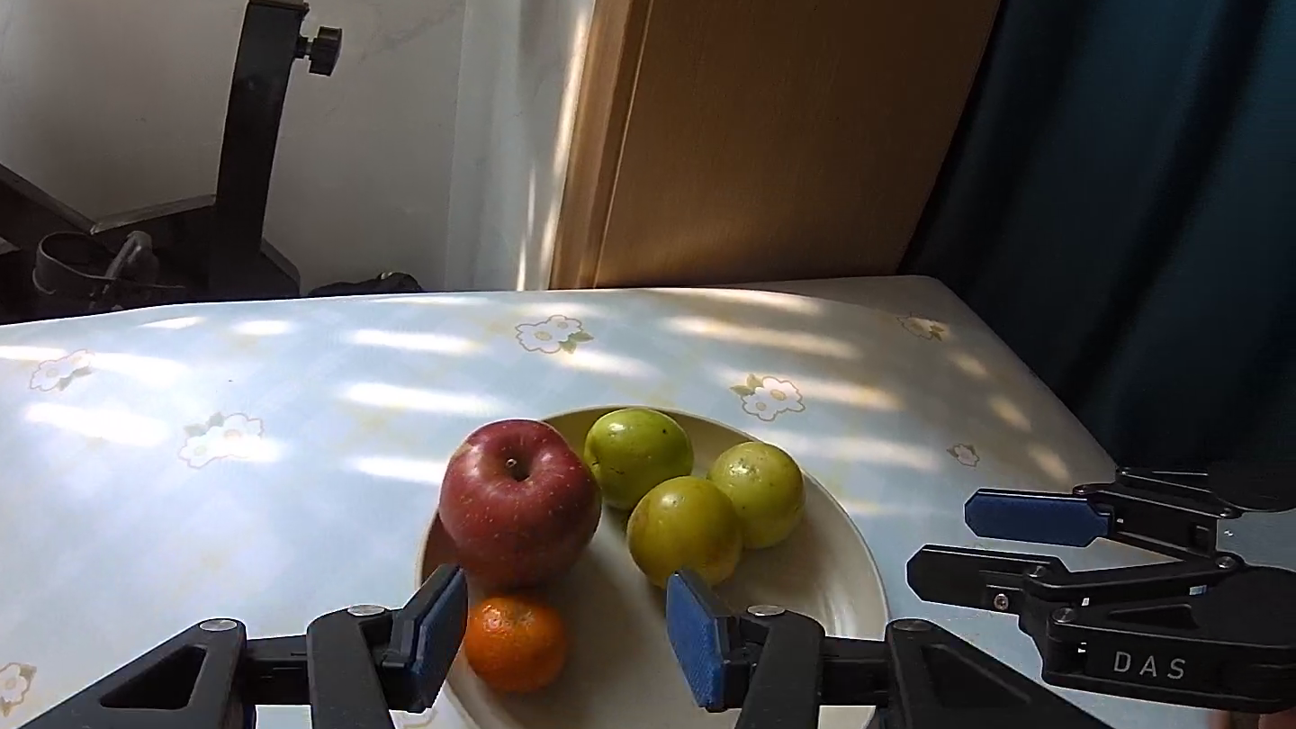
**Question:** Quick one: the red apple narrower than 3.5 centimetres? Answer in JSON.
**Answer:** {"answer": false}

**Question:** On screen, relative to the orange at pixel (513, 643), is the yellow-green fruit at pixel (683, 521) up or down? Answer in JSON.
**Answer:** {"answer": "up"}

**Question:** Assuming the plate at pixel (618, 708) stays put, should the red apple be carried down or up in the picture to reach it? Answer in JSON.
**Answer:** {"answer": "down"}

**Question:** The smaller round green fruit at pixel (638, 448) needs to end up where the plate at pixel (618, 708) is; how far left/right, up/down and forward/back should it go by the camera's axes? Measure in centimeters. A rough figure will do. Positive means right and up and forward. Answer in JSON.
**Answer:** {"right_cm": -1, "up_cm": -10, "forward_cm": -5}

